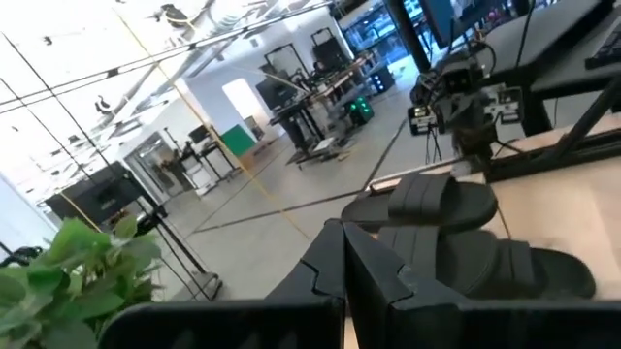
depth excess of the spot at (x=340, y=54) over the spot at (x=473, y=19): 13 feet
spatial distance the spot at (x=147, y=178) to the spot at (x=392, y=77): 14 feet
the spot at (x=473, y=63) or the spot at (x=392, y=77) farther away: the spot at (x=392, y=77)
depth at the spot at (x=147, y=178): 16 feet
